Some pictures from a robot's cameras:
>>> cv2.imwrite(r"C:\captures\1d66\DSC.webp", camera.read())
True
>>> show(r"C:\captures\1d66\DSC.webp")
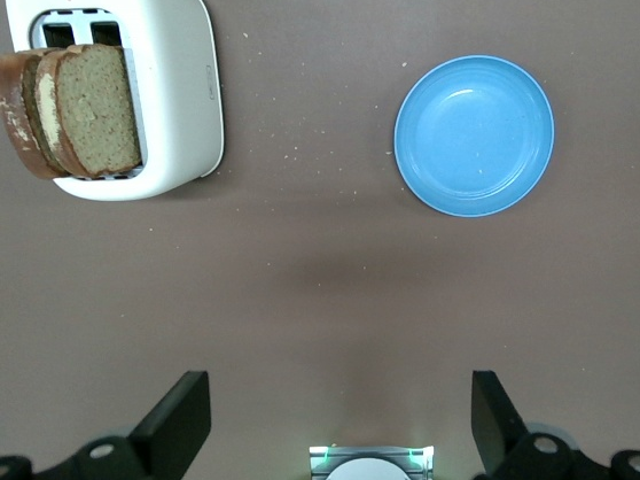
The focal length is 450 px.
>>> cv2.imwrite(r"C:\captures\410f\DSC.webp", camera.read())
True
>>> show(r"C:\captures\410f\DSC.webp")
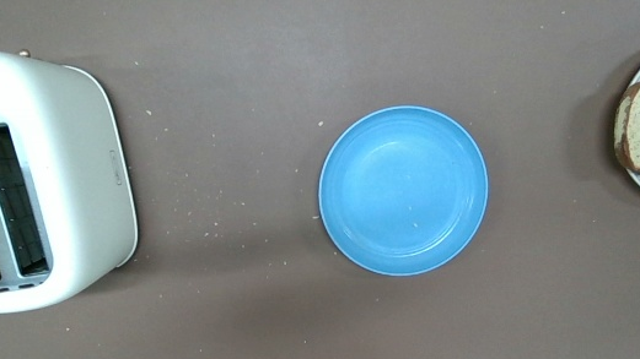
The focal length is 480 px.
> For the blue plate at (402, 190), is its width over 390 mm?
no
